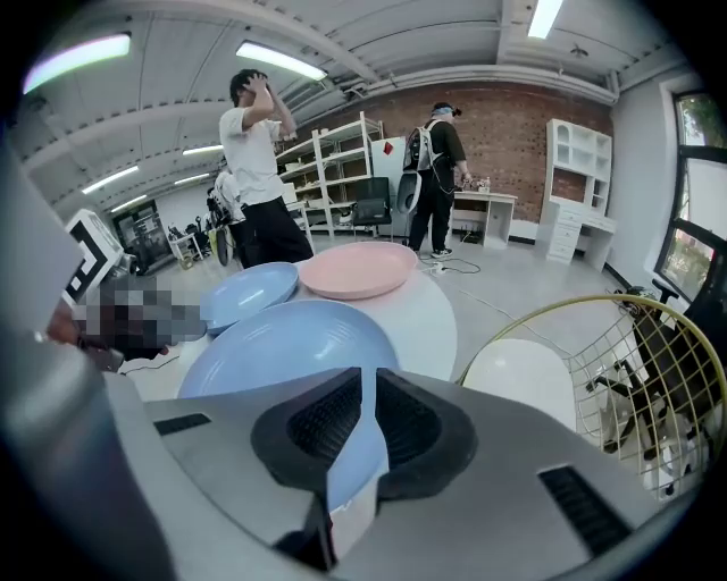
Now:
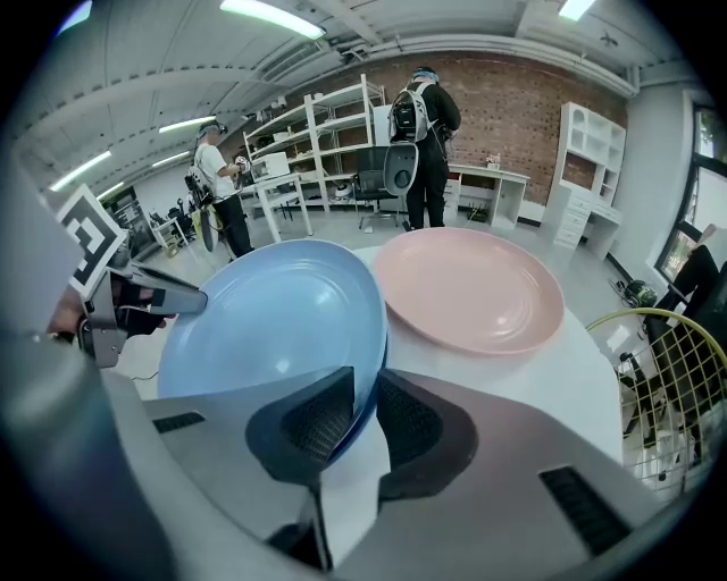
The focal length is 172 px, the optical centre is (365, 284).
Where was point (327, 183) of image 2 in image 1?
[332, 210]
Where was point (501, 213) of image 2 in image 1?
[493, 234]
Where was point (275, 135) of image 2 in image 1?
[287, 165]
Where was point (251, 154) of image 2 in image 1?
hidden
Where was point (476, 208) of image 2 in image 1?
[469, 230]
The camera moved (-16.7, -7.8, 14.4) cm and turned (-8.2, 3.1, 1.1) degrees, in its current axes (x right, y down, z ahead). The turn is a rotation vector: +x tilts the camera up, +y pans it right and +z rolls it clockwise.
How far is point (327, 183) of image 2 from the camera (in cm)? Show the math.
Same point in image 1: (332, 210)
Lens distortion: too large to triangulate
Depth by eye ≈ 299.1 cm
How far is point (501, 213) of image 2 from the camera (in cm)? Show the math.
Same point in image 1: (493, 234)
Lens distortion: too large to triangulate
Depth by eye ≈ 202.5 cm
